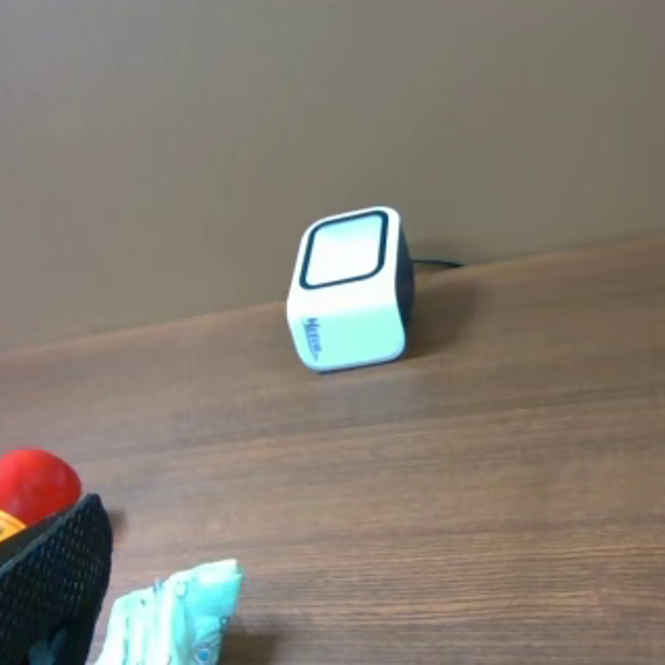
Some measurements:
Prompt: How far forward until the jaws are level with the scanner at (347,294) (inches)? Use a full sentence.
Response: To be level with the scanner at (347,294), the gripper must still advance 15.1in.

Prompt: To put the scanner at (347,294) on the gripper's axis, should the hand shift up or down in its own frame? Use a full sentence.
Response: For pointing at the scanner at (347,294), the required vertical shift in the gripper frame is down.

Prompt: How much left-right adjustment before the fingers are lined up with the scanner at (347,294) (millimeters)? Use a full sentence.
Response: Seen from the wrist camera, the scanner at (347,294) is offset from the fingertips by 67mm left.

